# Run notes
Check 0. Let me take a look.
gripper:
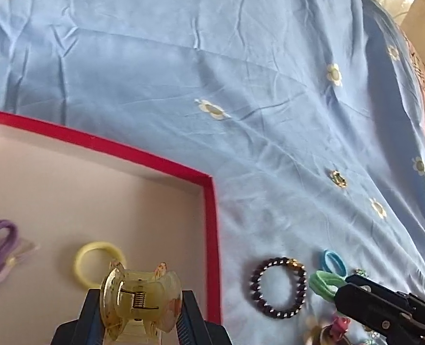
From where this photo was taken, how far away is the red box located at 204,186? Looks like 28.1cm.
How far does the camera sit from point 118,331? 9.7cm or so.
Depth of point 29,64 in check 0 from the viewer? Estimated at 31.0cm.
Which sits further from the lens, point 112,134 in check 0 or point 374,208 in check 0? It's point 374,208 in check 0.
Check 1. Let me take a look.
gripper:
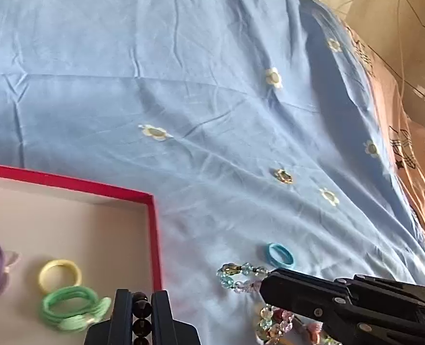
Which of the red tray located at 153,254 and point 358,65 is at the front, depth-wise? The red tray located at 153,254 is in front.
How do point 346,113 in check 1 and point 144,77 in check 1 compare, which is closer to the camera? It looks like point 144,77 in check 1 is nearer.
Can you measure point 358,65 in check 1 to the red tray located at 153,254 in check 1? Approximately 82.8cm.
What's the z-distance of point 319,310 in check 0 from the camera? It's 25.5cm away.
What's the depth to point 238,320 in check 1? 25.6cm from the camera.
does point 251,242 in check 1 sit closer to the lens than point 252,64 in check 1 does Yes.
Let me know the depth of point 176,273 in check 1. About 27.2cm.
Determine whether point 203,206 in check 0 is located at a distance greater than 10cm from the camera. Yes.
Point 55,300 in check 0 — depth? 15.2cm, roughly.
